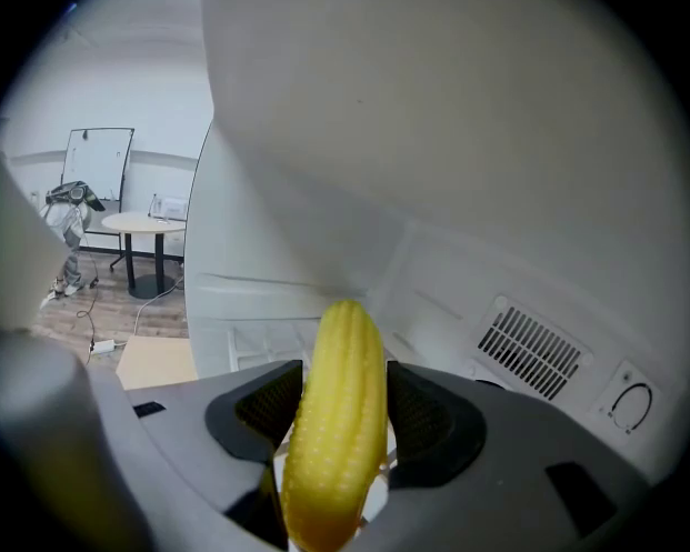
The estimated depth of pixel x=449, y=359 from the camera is 14 centimeters.
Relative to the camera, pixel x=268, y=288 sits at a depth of 13 centimeters.
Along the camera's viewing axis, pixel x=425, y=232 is 17 centimeters out.
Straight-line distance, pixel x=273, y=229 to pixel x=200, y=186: 6 centimeters.
